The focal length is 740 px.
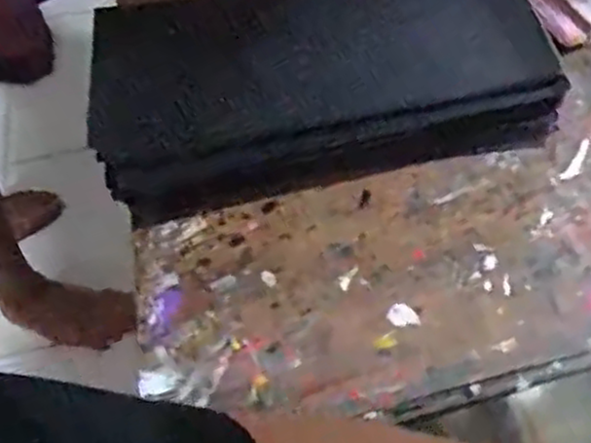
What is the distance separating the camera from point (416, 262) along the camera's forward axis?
57.5cm

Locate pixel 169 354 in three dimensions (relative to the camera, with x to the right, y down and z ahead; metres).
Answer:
(-0.090, 0.096, 0.564)

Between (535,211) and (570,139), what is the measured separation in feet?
0.256

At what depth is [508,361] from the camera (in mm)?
529

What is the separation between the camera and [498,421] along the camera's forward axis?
0.526m

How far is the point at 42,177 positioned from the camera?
1.394 metres

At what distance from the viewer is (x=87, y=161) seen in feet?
4.530

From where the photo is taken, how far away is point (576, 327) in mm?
532

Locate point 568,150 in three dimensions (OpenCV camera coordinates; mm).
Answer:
(230, -59, 604)

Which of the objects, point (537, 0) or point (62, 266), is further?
point (62, 266)

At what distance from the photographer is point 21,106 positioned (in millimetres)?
1471

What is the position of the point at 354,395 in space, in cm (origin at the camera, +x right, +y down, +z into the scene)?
(4.3, 12.1, 53.2)

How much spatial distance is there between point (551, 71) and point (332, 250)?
22.8cm

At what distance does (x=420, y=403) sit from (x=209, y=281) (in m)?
0.182

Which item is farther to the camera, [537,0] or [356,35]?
[537,0]

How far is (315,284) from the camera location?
1.894ft

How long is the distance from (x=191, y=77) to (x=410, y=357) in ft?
0.896

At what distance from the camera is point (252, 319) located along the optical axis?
56.3 centimetres

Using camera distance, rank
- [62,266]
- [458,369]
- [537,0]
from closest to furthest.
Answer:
1. [458,369]
2. [537,0]
3. [62,266]

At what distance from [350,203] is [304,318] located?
0.104 meters

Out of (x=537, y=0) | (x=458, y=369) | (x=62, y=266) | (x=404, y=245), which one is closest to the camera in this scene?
(x=458, y=369)

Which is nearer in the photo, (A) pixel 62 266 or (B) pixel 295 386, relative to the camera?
(B) pixel 295 386

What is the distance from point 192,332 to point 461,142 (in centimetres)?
26.1
